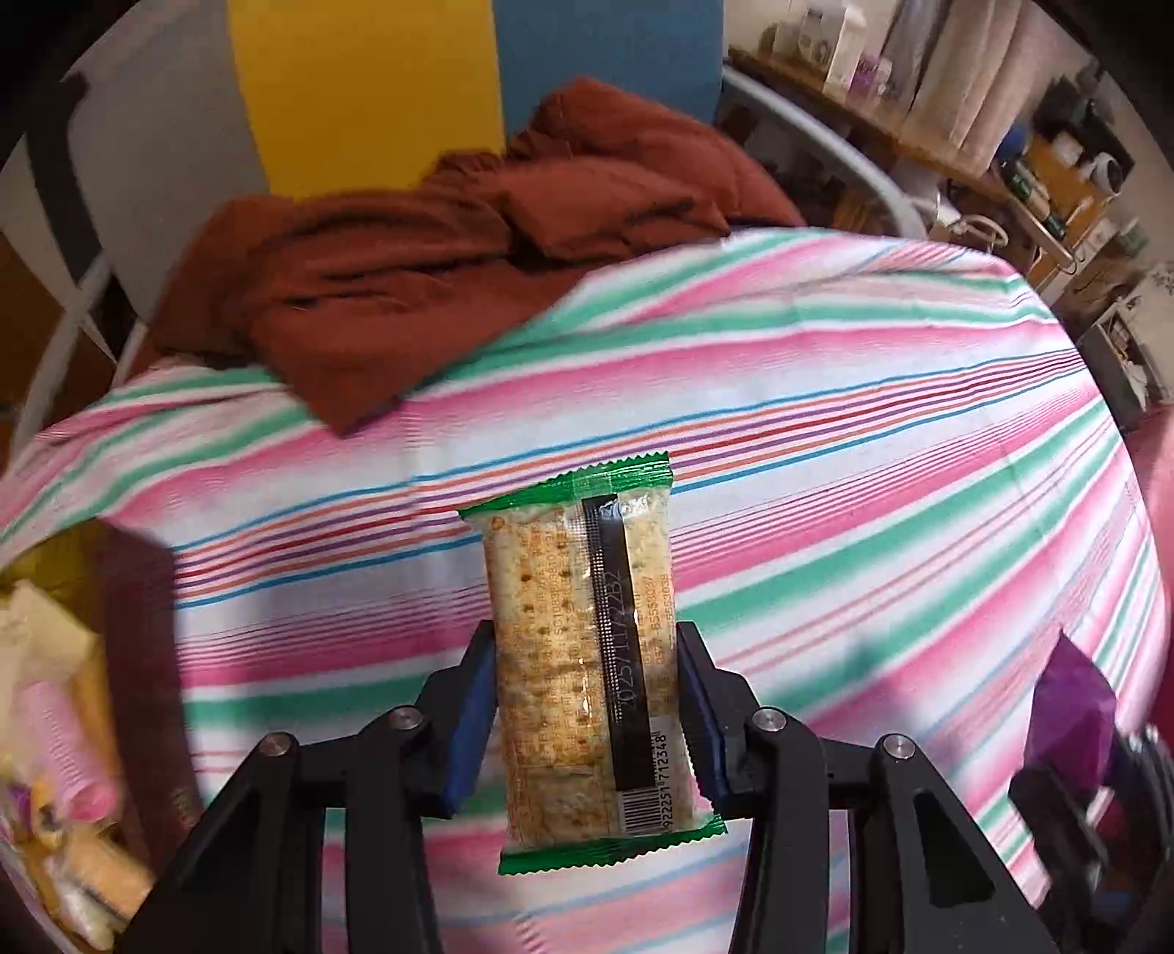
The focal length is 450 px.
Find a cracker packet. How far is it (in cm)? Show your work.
Location: (580, 661)
Opposite edges: (497, 666), (676, 647)
Span in the image = √((676 - 497)² + (666 - 647)²) = 180 px
Physical span ≈ 4.5 cm
Depth = focal length · physical span / span in the image = 450 · 4.5 / 180 = 11.2 cm
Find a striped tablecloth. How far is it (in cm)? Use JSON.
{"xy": [844, 441], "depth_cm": 19.9}
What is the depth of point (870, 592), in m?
0.175
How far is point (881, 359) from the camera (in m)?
0.221
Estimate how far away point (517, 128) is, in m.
0.493
